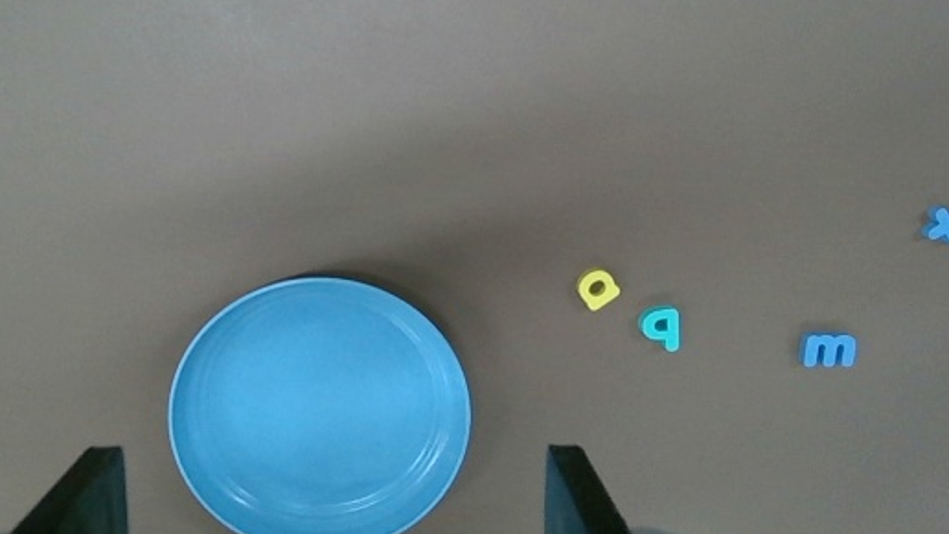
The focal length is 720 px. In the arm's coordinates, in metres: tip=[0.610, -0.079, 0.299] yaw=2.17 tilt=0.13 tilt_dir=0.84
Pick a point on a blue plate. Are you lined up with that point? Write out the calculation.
Blue plate: pixel (322, 404)
Going straight down, the gripper lands at: (351, 187)
Error right in the picture ≈ -0.023 m
Error up in the picture ≈ -0.148 m
Picture right, in the arm's axes = (cos(yaw), sin(yaw)) = (cos(2.17), sin(2.17)) = (-0.564, 0.826)
Picture up, in the arm's axes = (-sin(yaw), cos(yaw)) = (-0.826, -0.564)
Move = error right * picture right + error up * picture up = -0.023 * (-0.564, 0.826) + (-0.148) * (-0.826, -0.564) = (0.135, 0.064) m
New position = tip + move = (0.610, -0.079) + (0.135, 0.064) = (0.745, -0.015) m
Distance to move = sqrt(0.135^2 + 0.064^2) = 0.149 m
Lined up (within 0.02 m)? 0.149 >= 0.02, so no
